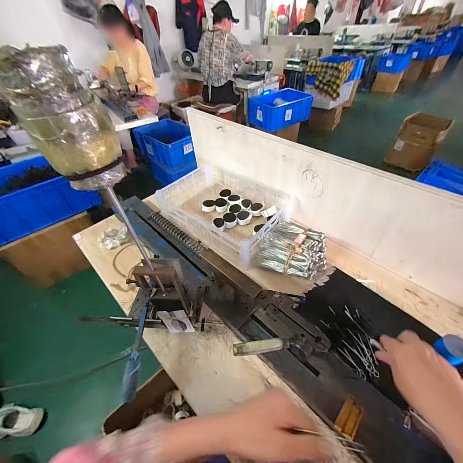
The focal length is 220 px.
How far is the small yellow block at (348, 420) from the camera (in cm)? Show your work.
Opposite edges: (353, 401), (340, 434)
True span ≈ 6.1 cm
Span in pixels = √((353 - 340)² + (434 - 401)²) = 35 px
Distance from the camera = focal length · true span / span in pixels = 220 · 6.1 / 35 = 38.3 cm
